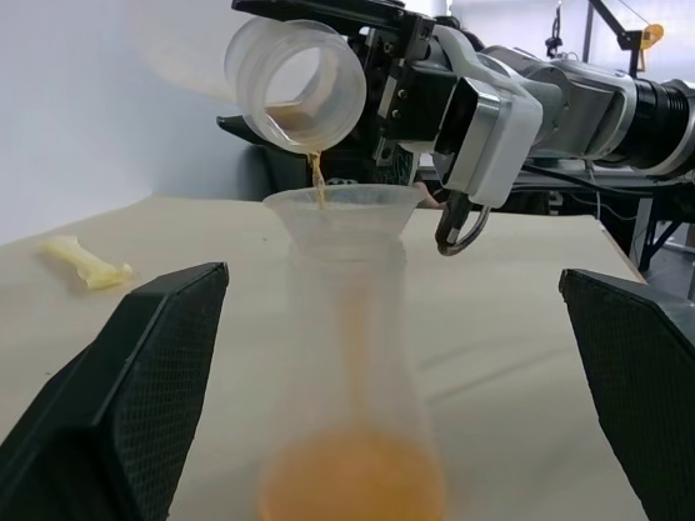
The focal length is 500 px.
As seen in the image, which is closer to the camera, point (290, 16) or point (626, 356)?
point (626, 356)

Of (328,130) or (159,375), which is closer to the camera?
(159,375)

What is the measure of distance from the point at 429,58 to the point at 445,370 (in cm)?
20.4

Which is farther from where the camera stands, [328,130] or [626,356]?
[328,130]

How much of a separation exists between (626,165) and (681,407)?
305 millimetres

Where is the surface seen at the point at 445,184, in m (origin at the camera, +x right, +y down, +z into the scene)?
(0.044, -0.034, 0.220)

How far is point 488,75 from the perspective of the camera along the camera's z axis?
0.680 ft

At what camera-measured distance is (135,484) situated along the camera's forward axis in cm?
6.3

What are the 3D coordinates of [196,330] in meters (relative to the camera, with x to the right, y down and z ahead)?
(-0.025, 0.012, 0.083)

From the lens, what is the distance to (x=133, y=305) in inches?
2.92

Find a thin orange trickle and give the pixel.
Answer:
(316,181)

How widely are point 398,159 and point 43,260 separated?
0.524 m

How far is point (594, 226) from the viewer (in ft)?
2.215

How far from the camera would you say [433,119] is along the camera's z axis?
8.24 inches

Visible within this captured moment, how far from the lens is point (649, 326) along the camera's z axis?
0.071 meters

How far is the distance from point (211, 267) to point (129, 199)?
861 millimetres

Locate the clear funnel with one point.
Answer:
(340,210)

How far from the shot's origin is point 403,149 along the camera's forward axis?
0.764 feet

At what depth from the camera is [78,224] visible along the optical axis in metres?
0.763
